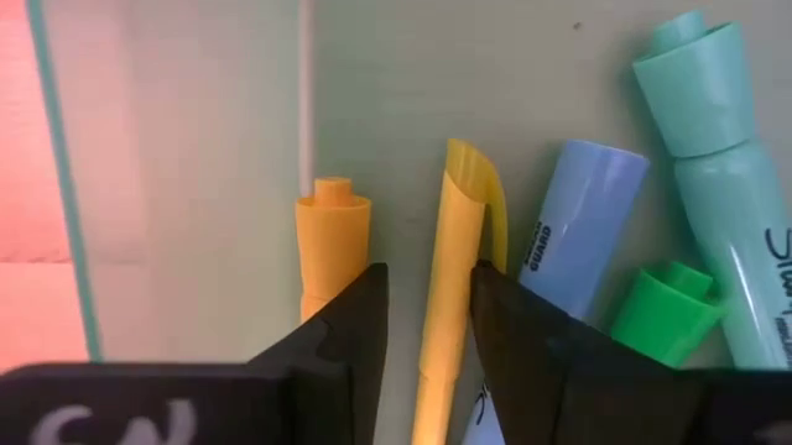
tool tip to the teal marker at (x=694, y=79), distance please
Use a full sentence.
From the fingertips, the distance to the teal marker at (x=694, y=79) comes to 7.4 cm.
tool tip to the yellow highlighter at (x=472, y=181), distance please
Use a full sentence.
From the fingertips, the distance to the yellow highlighter at (x=472, y=181) comes to 3.3 cm.
